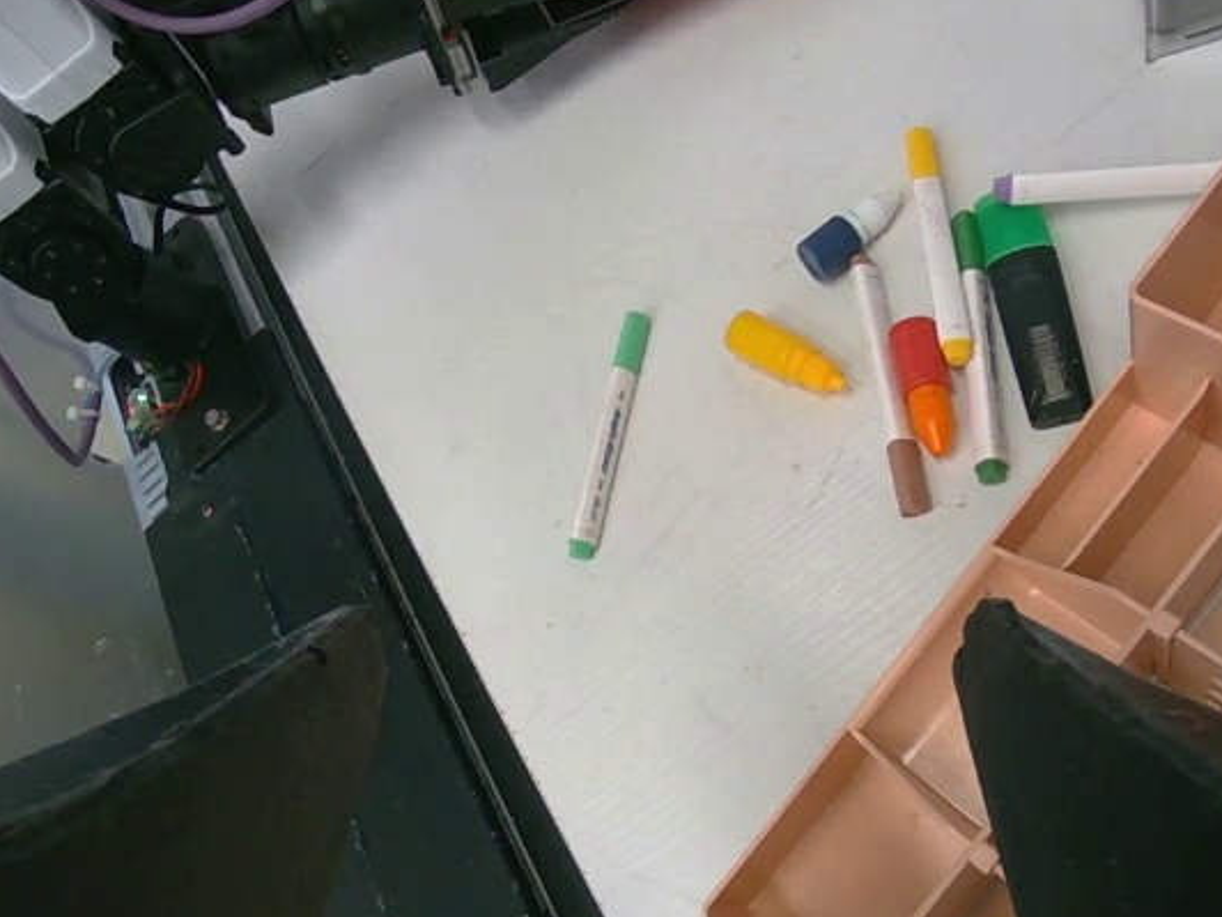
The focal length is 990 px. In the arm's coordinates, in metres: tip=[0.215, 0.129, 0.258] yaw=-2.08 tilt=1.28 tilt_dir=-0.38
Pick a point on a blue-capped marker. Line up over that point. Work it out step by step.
Blue-capped marker: at (841, 237)
Going straight down, the gripper lands at: (938, 776)
Gap right in the picture ~ -0.019 m
Gap up in the picture ~ 0.229 m
Picture right, in the arm's axes = (cos(yaw), sin(yaw)) = (cos(-2.08), sin(-2.08)) = (-0.487, -0.873)
Picture up, in the arm's axes = (-sin(yaw), cos(yaw)) = (0.873, -0.487)
Move = gap right * picture right + gap up * picture up = -0.019 * (-0.487, -0.873) + 0.229 * (0.873, -0.487) = (0.209, -0.095) m
Goal = tip + move = (0.215, 0.129) + (0.209, -0.095) = (0.424, 0.034) m
Length of the move = sqrt(0.209**2 + (-0.095)**2) = 0.230 m
Lined up before the move (within 0.02 m)? 0.230 >= 0.02, so no
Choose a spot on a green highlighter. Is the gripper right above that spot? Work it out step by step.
Green highlighter: at (1023, 265)
Going straight down, the gripper lands at: (938, 776)
Gap right in the picture ~ 0.052 m
Gap up in the picture ~ 0.194 m
Picture right, in the arm's axes = (cos(yaw), sin(yaw)) = (cos(-2.08), sin(-2.08)) = (-0.487, -0.873)
Picture up, in the arm's axes = (-sin(yaw), cos(yaw)) = (0.873, -0.487)
Move = gap right * picture right + gap up * picture up = 0.052 * (-0.487, -0.873) + 0.194 * (0.873, -0.487) = (0.144, -0.140) m
Goal = tip + move = (0.215, 0.129) + (0.144, -0.140) = (0.359, -0.011) m
Length of the move = sqrt(0.144**2 + (-0.140)**2) = 0.201 m
Lined up (within 0.02 m)? 0.201 >= 0.02, so no
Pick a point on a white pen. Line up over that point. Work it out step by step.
White pen: at (630, 350)
Going straight down, the gripper lands at: (938, 776)
Gap right in the picture ~ -0.127 m
Gap up in the picture ~ 0.205 m
Picture right, in the arm's axes = (cos(yaw), sin(yaw)) = (cos(-2.08), sin(-2.08)) = (-0.487, -0.873)
Picture up, in the arm's axes = (-sin(yaw), cos(yaw)) = (0.873, -0.487)
Move = gap right * picture right + gap up * picture up = -0.127 * (-0.487, -0.873) + 0.205 * (0.873, -0.487) = (0.241, 0.011) m
Goal = tip + move = (0.215, 0.129) + (0.241, 0.011) = (0.456, 0.140) m
Length of the move = sqrt(0.241**2 + 0.011**2) = 0.241 m
Lined up before the move (within 0.02 m)? 0.241 >= 0.02, so no
